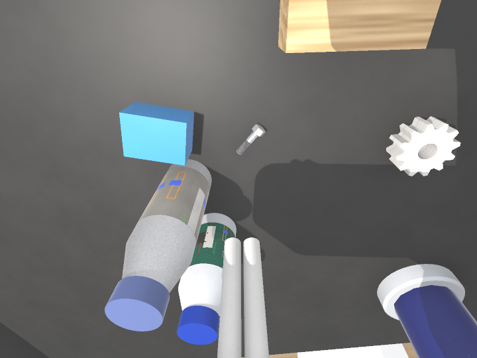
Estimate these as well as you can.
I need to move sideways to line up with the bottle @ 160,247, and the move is 4.8 cm to the left.
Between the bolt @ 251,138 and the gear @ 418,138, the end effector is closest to the bolt.
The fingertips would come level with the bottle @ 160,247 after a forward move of 1.4 cm.
